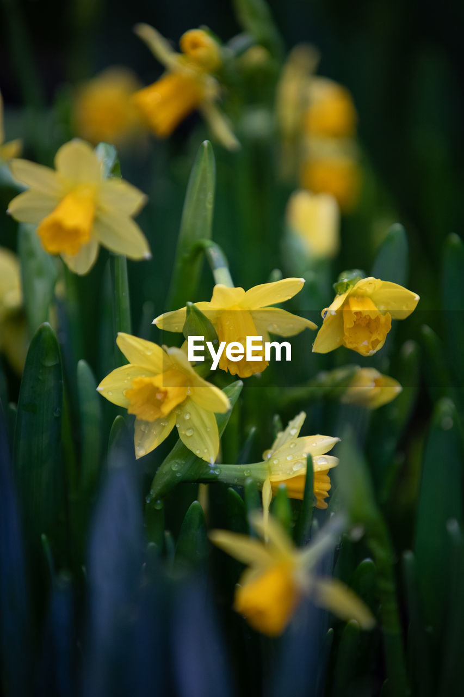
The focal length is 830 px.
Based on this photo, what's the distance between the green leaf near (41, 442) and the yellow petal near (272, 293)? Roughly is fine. ~10 centimetres.
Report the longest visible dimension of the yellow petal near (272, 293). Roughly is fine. ~2 centimetres.
